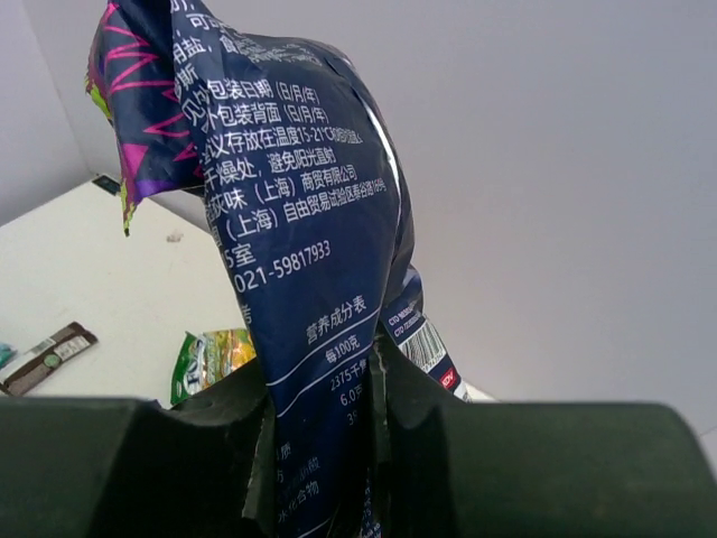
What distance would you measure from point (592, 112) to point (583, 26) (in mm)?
76

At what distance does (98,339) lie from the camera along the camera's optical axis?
27.46 inches

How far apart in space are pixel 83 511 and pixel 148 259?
87.8 centimetres

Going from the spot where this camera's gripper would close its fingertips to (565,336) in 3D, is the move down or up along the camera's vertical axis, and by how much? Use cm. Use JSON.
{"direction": "down", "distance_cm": 6.5}

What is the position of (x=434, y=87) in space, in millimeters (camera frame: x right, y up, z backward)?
(82, 204, -476)

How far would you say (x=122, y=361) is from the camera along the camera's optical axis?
0.679 meters

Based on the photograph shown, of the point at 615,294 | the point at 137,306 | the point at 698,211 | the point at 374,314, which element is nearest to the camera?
the point at 374,314

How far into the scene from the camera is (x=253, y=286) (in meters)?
0.077

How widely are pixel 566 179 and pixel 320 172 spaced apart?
1.445 feet

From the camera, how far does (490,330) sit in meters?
0.648

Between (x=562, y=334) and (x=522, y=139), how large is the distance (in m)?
0.272

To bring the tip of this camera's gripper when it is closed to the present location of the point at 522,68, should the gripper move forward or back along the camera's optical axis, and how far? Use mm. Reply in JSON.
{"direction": "forward", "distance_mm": 270}

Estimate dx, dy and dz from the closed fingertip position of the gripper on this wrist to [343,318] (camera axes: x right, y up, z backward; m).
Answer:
(0.003, 0.007, 0.056)

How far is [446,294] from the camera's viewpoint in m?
0.651

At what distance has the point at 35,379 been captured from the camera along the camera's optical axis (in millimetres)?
629

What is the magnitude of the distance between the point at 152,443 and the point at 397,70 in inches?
20.29

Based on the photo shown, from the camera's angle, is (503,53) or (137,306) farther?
(137,306)

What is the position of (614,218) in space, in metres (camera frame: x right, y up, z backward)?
(0.268, 0.060, -0.456)

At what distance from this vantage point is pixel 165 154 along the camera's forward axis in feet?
0.289

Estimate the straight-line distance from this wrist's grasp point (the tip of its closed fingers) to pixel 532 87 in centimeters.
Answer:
38.3

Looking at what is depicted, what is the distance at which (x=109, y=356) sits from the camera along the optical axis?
26.77 inches

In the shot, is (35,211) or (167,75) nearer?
(167,75)

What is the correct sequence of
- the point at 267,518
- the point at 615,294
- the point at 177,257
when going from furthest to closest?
the point at 177,257
the point at 615,294
the point at 267,518

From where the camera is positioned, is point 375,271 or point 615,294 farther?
point 615,294

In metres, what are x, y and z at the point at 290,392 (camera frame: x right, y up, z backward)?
(-0.013, -0.022, -0.083)

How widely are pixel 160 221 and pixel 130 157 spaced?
0.887m

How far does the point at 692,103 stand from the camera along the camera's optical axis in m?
0.367
